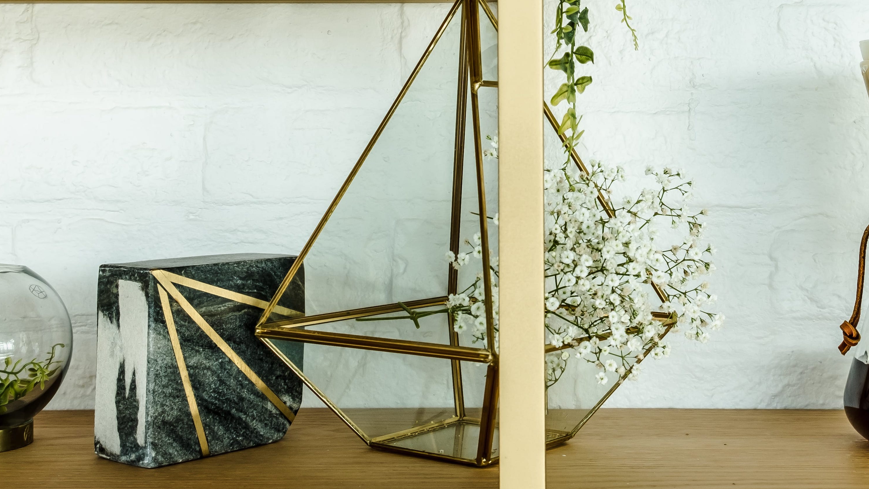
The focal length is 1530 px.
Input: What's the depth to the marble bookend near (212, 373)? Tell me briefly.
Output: Approximately 30.6 inches.
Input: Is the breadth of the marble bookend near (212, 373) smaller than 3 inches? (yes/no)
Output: No
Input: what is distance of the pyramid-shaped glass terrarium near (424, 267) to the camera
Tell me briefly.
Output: Somewhere near 30.8 inches.
